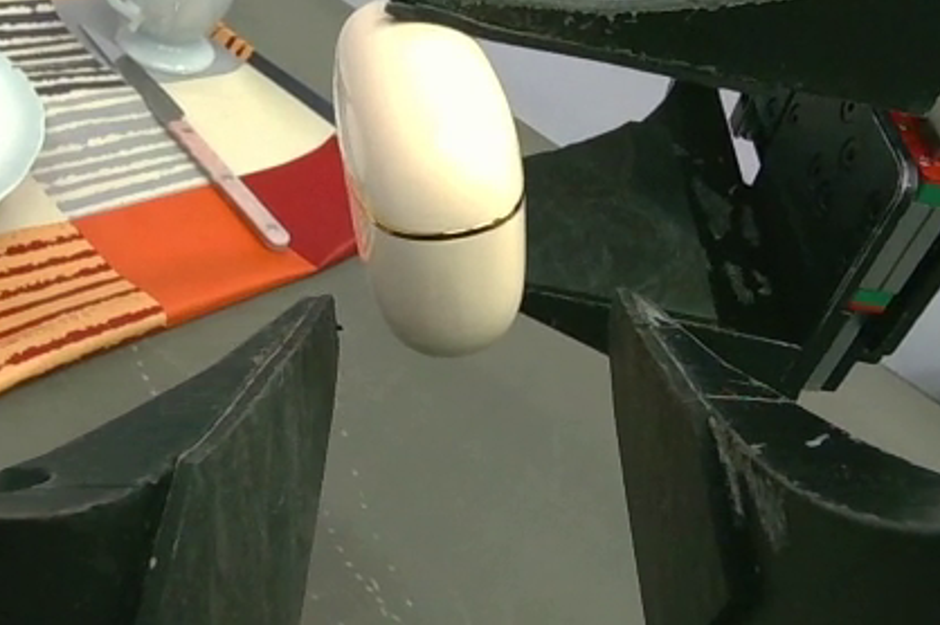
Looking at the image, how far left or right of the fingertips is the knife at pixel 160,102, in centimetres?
19.1 centimetres left
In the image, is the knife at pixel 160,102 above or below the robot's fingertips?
Above
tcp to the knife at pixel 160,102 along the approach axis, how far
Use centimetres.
Roughly 31.4 centimetres
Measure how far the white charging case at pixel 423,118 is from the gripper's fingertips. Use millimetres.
Roughly 49 millimetres
